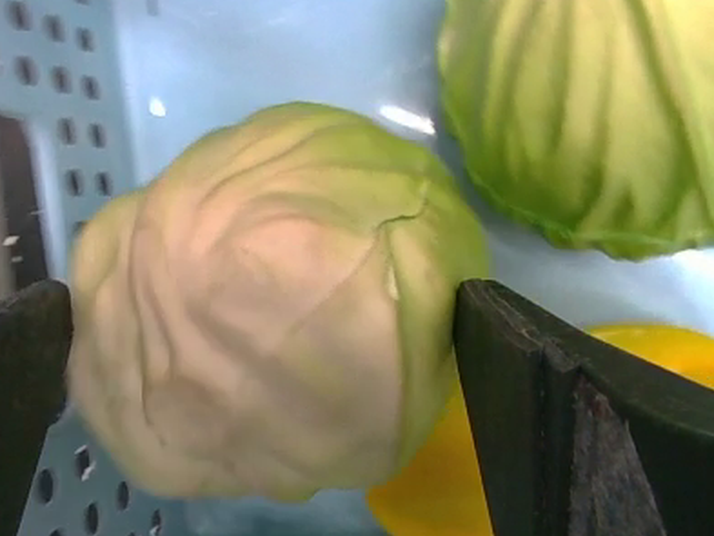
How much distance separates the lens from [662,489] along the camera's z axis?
0.247 feet

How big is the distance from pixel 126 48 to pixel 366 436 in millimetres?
152

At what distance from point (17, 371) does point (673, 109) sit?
0.123 m

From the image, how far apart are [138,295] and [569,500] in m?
0.083

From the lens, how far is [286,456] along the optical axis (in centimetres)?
13.8

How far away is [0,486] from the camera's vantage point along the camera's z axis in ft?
0.364

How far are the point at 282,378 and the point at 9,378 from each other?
0.152 ft

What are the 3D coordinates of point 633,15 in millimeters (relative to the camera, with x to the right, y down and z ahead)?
(49, -45, 127)

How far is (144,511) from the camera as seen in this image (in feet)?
0.686

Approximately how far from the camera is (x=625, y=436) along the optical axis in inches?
3.24

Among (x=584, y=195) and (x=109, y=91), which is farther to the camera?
(x=109, y=91)

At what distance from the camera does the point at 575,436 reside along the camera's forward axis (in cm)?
9.6

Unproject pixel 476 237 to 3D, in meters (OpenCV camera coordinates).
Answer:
(0.027, -0.007, 0.163)

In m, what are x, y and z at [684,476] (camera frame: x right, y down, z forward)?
(0.031, 0.020, 0.071)

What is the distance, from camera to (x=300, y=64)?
8.54 inches

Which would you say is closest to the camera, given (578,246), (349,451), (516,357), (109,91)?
(516,357)

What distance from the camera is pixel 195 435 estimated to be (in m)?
0.138

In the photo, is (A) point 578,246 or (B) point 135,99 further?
(B) point 135,99

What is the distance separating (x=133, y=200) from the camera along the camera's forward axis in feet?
0.477

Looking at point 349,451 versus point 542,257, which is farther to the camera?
point 542,257

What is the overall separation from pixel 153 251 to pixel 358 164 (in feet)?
0.148

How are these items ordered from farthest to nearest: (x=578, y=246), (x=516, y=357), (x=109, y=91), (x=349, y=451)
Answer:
(x=109, y=91)
(x=578, y=246)
(x=349, y=451)
(x=516, y=357)

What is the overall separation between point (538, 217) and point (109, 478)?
131mm
